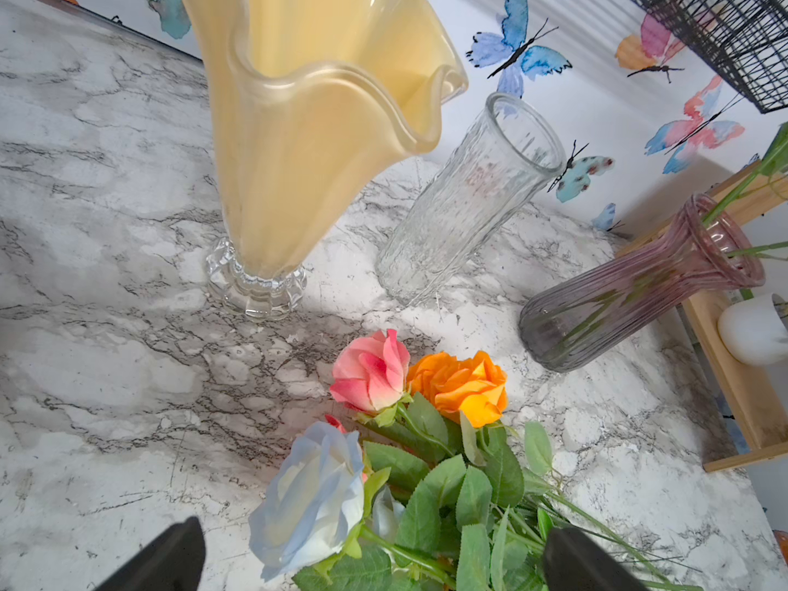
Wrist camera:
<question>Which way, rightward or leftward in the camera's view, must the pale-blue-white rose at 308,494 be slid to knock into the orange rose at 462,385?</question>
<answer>rightward</answer>
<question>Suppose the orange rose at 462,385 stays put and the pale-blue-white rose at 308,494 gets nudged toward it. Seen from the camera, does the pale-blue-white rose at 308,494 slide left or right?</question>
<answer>right</answer>
